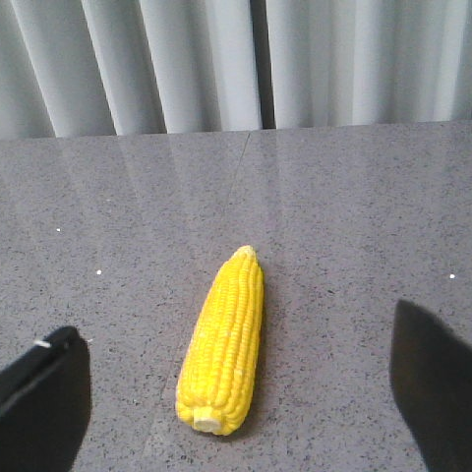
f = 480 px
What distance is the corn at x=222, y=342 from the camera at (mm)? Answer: approximately 335 mm
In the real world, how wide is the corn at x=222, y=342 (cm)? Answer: approximately 4.9 cm
